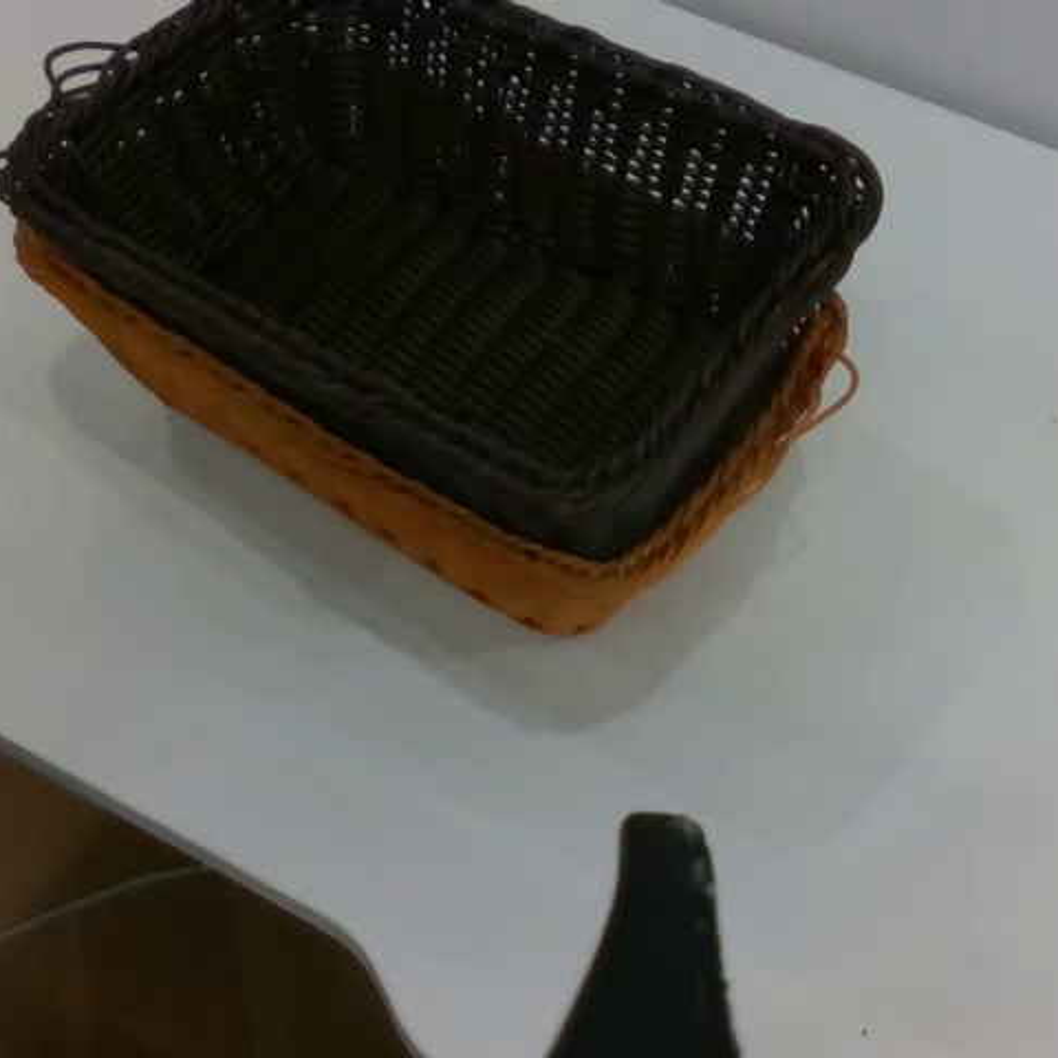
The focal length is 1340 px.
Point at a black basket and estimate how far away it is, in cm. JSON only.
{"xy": [516, 252], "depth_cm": 63.0}
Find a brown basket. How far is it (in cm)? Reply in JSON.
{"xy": [556, 594], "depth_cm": 47.1}
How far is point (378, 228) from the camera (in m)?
0.64
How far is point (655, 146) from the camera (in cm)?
54.9
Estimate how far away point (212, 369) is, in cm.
50.7
